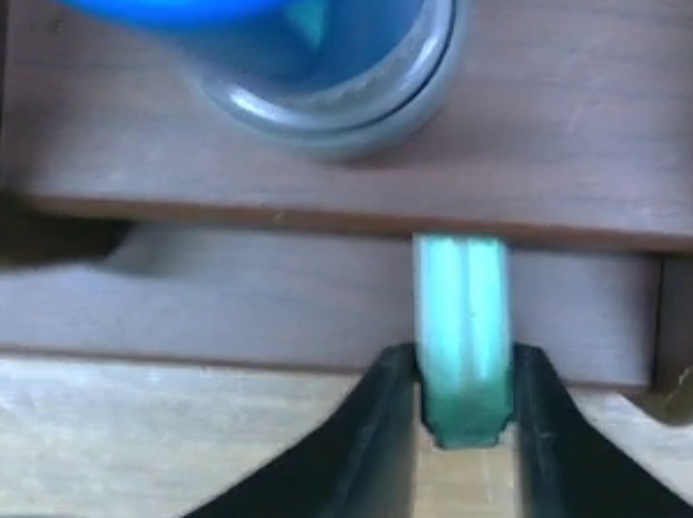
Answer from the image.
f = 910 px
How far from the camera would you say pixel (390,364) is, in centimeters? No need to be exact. 14
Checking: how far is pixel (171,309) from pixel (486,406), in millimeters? 57
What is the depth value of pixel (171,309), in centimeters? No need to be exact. 16
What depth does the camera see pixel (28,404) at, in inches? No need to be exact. 8
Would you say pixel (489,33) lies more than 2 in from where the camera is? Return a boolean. true
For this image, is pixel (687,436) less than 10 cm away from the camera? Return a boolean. false
